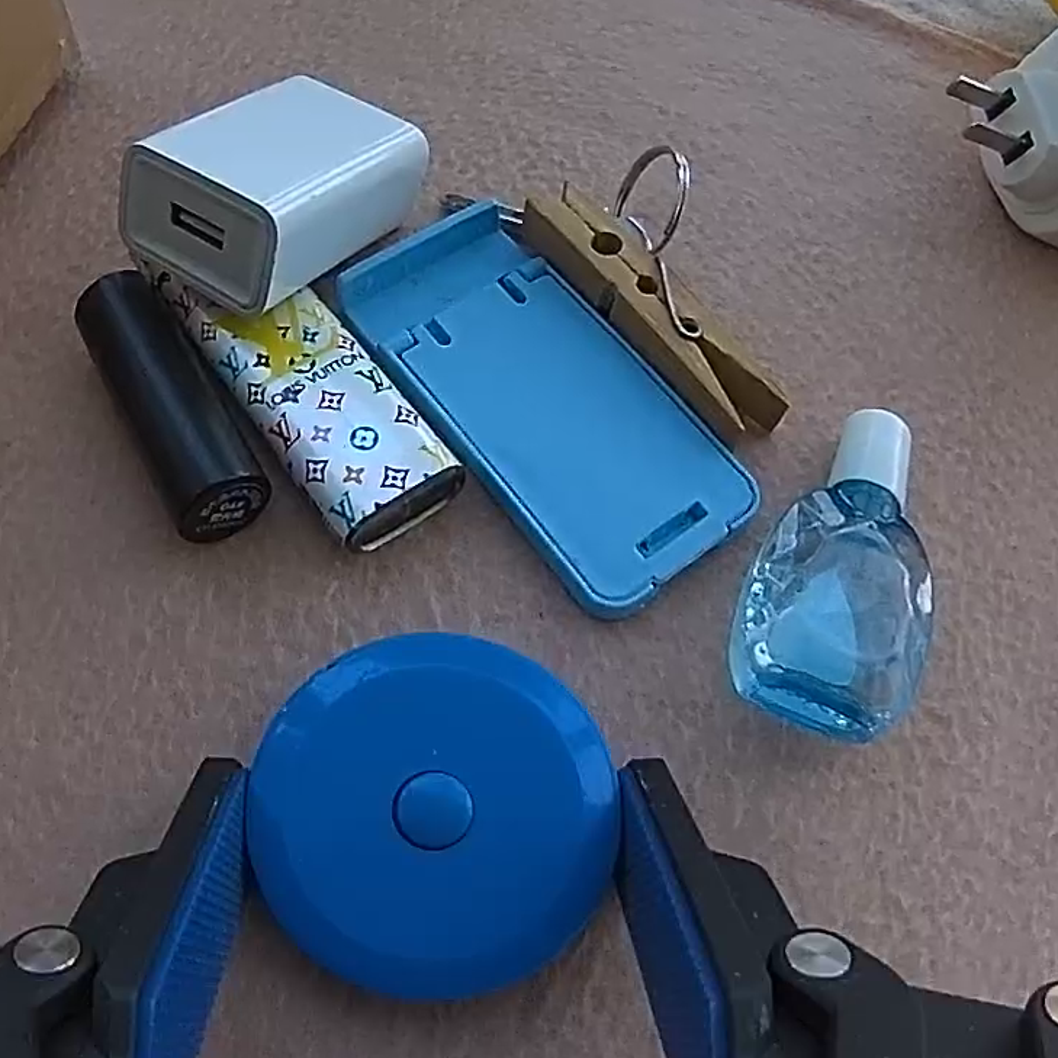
Looking at the black cylinder, how wide is it?

1.6 centimetres

The white USB charger near (272, 187) is how far from the blue plastic phone stand near (550, 399)?
Options: 11.0 centimetres | 5.7 centimetres | 2.9 centimetres | 21.4 centimetres

5.7 centimetres

Work out which of the round blue tape measure and the patterned power bank is closer to the camera.
Options: the round blue tape measure | the patterned power bank

the round blue tape measure

Need depth of the white USB charger from the camera.
Options: 6.0 centimetres | 27.8 centimetres | 12.9 centimetres

12.9 centimetres

Checking: how far is the black cylinder near (173, 404) from the small blue bottle near (838, 600)?
Options: 5.4 centimetres | 10.5 centimetres

10.5 centimetres

The small blue bottle or the blue plastic phone stand: which one is farther away from the camera?
Options: the blue plastic phone stand | the small blue bottle

the blue plastic phone stand

